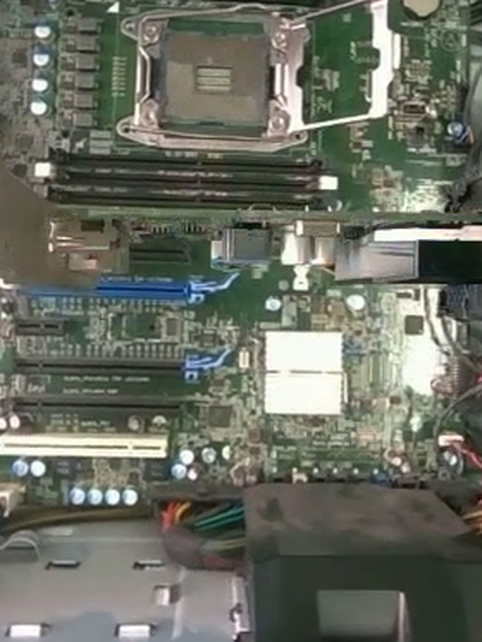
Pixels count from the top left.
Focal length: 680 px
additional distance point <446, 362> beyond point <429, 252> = 242 mm
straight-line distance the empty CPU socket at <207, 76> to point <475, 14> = 162 mm
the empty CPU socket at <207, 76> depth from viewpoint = 362 mm
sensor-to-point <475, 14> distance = 380 mm
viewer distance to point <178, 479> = 365 mm
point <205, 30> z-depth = 362 mm
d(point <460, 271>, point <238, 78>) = 267 mm
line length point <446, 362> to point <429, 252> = 257 mm
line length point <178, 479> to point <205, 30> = 243 mm
